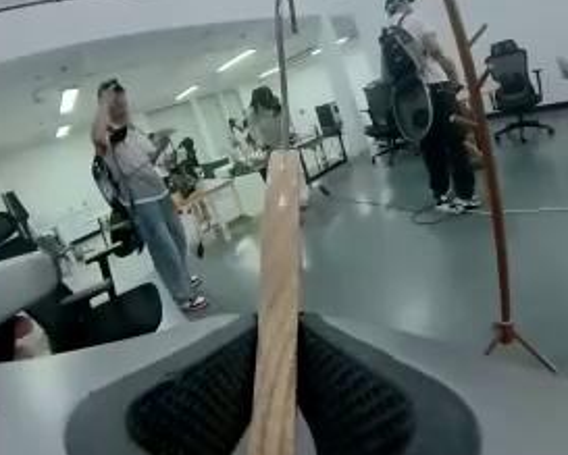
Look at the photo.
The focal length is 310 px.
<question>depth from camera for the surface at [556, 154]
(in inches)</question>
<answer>98.3in</answer>
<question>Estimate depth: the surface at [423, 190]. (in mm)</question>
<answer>3030mm</answer>
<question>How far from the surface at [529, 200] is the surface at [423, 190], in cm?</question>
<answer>109.2cm</answer>
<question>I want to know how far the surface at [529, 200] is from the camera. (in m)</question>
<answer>2.060m</answer>
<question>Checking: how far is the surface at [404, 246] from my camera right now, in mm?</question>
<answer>2242mm</answer>
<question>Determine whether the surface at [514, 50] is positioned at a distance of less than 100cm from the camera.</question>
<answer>nope</answer>
